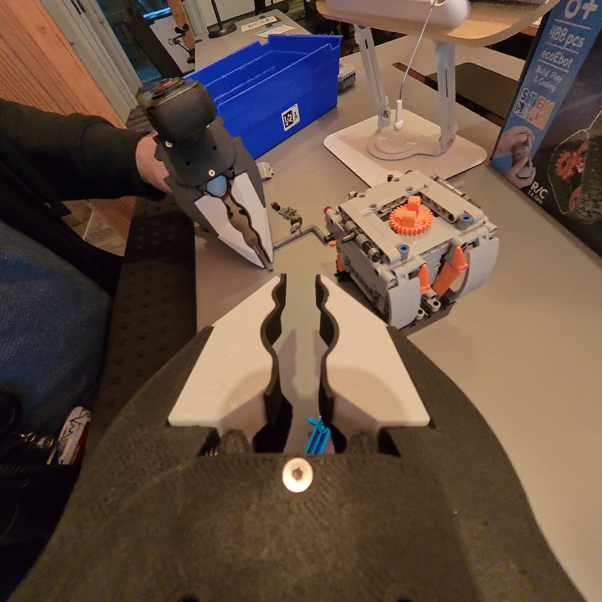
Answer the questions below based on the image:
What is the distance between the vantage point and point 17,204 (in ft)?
0.818

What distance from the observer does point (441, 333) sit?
0.779ft

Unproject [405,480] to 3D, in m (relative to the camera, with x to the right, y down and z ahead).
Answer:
(0.020, 0.035, 0.049)

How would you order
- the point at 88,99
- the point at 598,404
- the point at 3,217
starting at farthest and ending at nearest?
the point at 88,99, the point at 3,217, the point at 598,404

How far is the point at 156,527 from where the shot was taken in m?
0.043

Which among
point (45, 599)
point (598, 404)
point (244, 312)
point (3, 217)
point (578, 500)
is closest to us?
point (45, 599)

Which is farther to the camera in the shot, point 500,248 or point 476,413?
point 500,248

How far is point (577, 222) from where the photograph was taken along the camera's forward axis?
25.5cm

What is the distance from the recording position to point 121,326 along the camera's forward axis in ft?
0.941

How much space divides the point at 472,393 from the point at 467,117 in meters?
0.455

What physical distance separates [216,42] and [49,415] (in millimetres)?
2594

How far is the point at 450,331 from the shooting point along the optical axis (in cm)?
23.7

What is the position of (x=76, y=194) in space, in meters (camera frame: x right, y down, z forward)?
(-0.301, -0.142, 0.339)

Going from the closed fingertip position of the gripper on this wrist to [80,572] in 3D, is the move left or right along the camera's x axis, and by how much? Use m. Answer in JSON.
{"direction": "left", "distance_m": 0.034}

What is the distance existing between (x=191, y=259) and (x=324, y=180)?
0.779 ft

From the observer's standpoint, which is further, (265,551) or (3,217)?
(3,217)

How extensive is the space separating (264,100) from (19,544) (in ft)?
1.878

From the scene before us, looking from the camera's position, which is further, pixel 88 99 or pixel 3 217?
pixel 88 99

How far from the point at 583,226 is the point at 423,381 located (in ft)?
1.047

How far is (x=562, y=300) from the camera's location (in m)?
0.233

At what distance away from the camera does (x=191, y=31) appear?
3.332 m

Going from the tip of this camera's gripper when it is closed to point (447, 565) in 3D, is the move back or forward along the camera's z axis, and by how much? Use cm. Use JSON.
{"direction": "back", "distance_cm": 11.3}

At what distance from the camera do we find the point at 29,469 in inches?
7.26

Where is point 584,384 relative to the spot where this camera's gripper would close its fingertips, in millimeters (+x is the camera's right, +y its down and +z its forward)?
(219, 79, 43)

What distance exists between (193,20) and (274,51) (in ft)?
17.869

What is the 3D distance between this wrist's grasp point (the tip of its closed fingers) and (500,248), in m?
0.252

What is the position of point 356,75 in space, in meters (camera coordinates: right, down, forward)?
(0.131, -0.532, 0.597)
